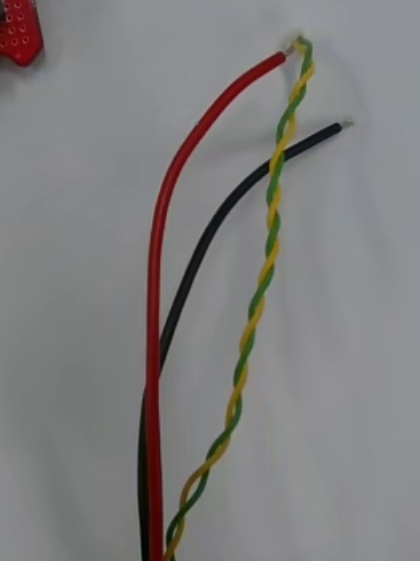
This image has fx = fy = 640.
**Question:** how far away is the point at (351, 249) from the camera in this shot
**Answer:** 12.7 centimeters.

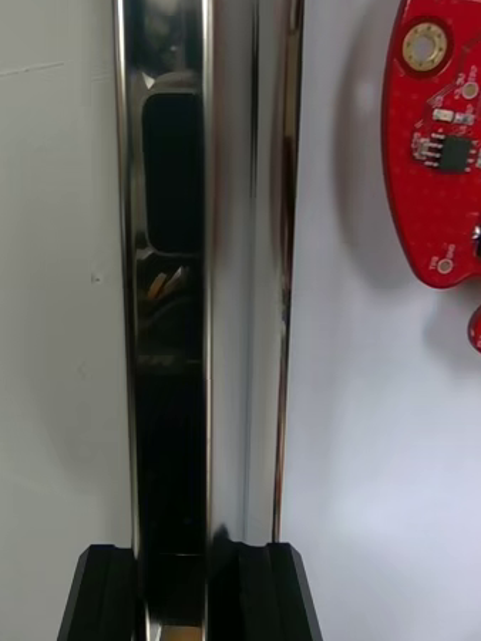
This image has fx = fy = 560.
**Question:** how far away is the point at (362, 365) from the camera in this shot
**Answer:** 10.5 centimeters.

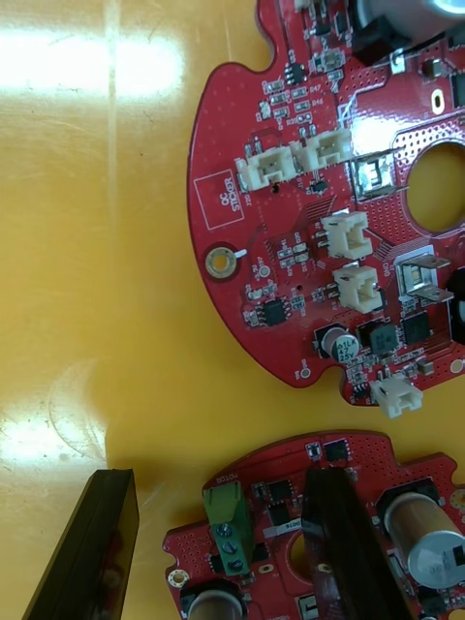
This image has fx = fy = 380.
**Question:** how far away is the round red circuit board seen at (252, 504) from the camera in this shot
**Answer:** 10.7 centimeters.

